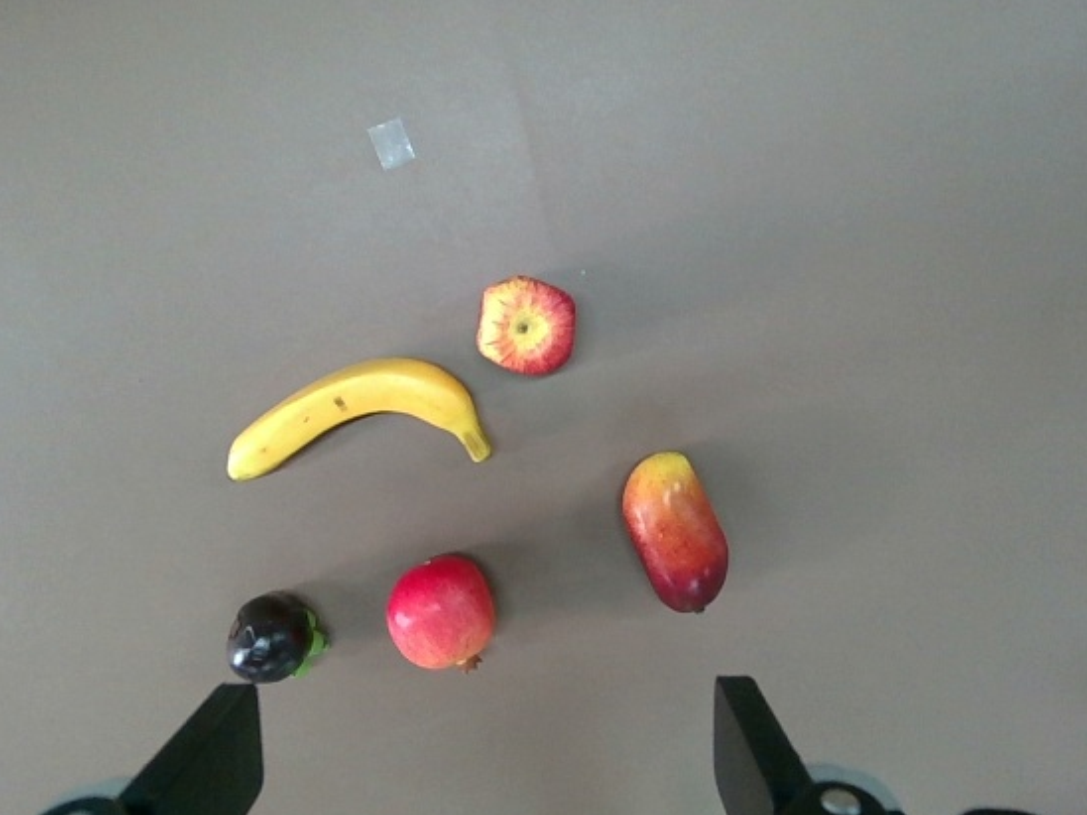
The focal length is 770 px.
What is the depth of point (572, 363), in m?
0.57
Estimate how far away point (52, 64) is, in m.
0.52
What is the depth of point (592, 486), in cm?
58.4
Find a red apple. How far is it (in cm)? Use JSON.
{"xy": [526, 326], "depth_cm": 50.0}
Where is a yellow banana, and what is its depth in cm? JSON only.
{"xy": [348, 407], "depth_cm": 53.3}
